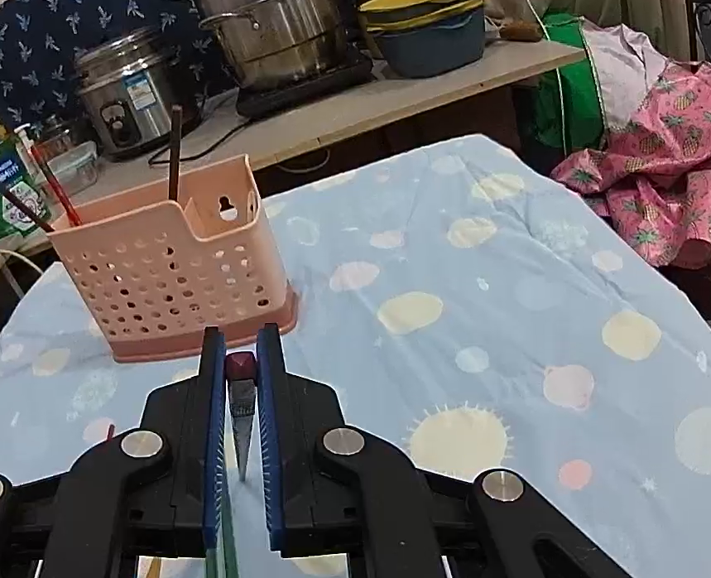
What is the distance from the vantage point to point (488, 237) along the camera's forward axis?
1.546ft

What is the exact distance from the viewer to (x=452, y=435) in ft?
1.024

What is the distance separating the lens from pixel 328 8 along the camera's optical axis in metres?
0.901

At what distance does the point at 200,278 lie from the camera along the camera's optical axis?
0.407m

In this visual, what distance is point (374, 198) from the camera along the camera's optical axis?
602mm

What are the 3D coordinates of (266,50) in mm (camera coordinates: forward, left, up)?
(881, 157, 446)

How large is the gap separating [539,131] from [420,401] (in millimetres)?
809

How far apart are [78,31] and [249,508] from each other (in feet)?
4.267

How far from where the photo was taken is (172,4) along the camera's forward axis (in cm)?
109.4

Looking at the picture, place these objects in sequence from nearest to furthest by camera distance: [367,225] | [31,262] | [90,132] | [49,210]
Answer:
[367,225] < [31,262] < [49,210] < [90,132]

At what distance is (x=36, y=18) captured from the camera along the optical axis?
102.8cm

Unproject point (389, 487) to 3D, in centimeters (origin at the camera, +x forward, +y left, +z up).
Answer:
(7.2, -0.6, -2.9)

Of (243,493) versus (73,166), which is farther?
(73,166)

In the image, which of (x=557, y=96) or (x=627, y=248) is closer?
(x=627, y=248)

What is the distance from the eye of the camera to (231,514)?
300 mm

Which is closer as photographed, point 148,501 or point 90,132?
point 148,501

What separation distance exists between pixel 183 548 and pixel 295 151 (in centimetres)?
75.5

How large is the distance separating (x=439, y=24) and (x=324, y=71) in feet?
0.858

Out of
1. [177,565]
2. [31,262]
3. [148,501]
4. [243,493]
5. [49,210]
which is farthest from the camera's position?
[49,210]

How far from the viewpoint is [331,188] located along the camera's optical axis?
64.9cm

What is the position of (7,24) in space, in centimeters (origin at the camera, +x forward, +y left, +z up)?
(101.4, 92.2, 70.8)

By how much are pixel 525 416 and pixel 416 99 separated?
0.610 meters

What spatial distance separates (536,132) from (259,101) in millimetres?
564
